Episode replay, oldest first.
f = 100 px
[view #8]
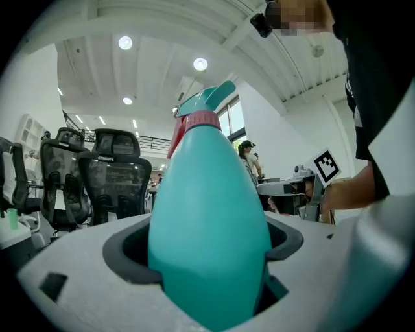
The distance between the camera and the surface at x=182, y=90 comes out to 3.58 m.
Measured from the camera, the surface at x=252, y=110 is 2.70 m away.
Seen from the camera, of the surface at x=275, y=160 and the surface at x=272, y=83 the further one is the surface at x=275, y=160.
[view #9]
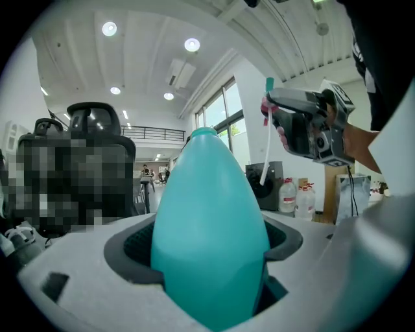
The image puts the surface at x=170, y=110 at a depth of 5.48 m.
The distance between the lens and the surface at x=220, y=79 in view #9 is 3.34 m.
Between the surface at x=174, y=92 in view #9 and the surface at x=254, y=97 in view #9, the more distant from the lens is the surface at x=174, y=92 in view #9.
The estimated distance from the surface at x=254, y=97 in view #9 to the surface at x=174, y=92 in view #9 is 4.26 m.
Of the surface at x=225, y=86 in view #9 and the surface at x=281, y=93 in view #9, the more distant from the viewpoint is the surface at x=225, y=86 in view #9.
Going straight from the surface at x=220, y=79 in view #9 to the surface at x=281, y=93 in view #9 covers 4.81 m.
